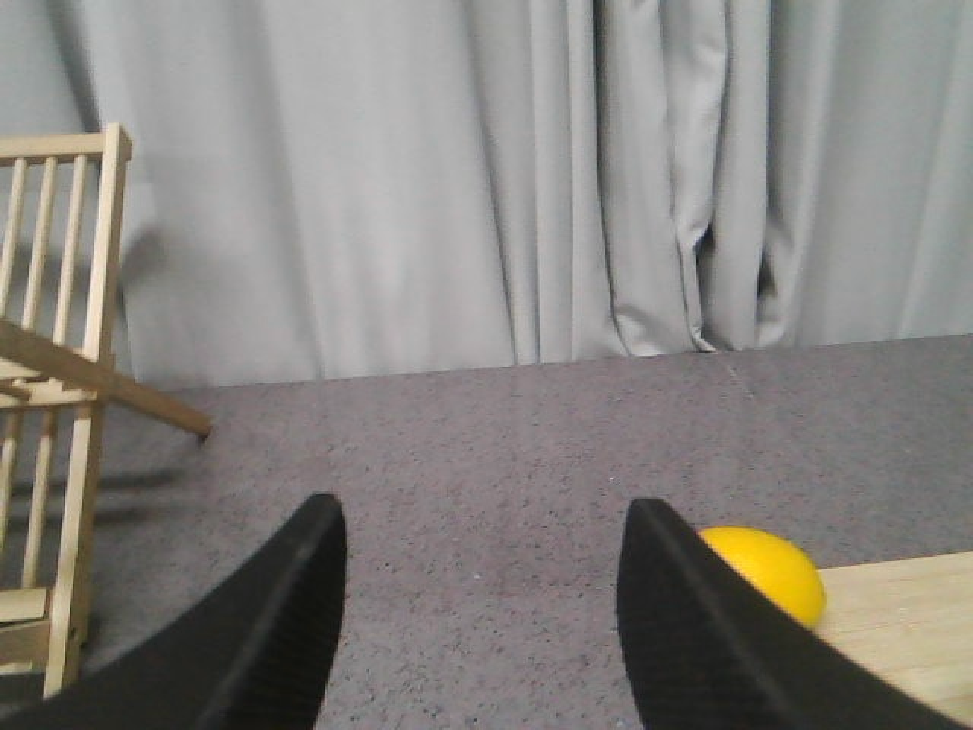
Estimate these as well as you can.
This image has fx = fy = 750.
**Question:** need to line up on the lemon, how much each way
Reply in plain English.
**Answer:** The horizontal and vertical correction to target the lemon is 159 millimeters to the right and 186 millimeters down.

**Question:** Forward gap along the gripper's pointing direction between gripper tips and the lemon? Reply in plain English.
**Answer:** For the fingertips to be even with the lemon, the arm must advance 233 millimeters.

